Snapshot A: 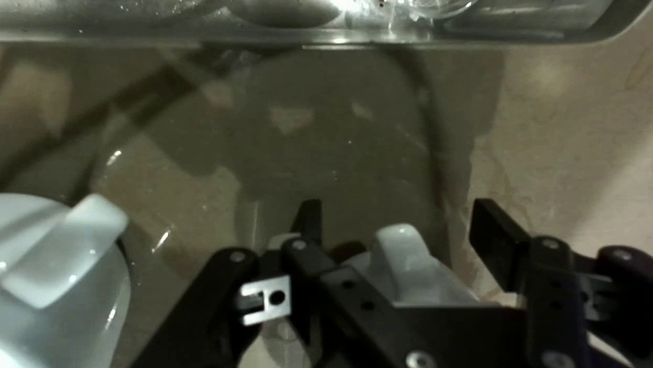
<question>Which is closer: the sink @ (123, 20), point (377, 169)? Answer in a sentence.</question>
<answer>That's point (377, 169).</answer>
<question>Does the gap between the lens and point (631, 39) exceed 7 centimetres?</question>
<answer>Yes</answer>
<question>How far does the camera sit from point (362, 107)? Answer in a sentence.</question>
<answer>It's 15.4 centimetres away.</answer>
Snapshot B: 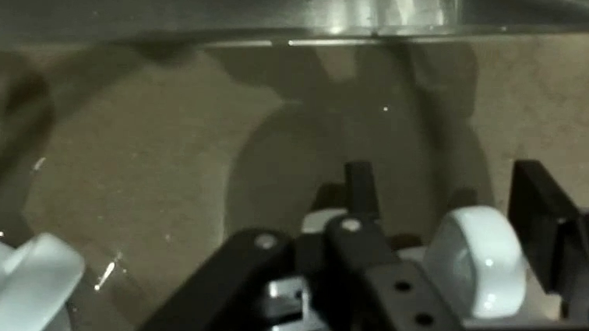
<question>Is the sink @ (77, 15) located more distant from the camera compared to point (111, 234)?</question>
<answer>Yes</answer>
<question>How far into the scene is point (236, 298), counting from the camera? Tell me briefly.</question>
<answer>10.2 centimetres.</answer>
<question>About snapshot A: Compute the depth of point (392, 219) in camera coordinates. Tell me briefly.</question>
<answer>Around 17.5 centimetres.</answer>
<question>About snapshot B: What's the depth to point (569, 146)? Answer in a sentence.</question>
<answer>That's 19.6 centimetres.</answer>
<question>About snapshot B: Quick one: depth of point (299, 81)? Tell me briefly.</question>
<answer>18.0 centimetres.</answer>
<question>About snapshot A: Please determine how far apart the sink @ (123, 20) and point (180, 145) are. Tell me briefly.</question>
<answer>Roughly 20.2 centimetres in a straight line.</answer>
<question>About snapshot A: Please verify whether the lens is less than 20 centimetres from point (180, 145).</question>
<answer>Yes</answer>
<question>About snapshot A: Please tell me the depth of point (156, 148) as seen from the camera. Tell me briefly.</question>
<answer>Around 14.9 centimetres.</answer>
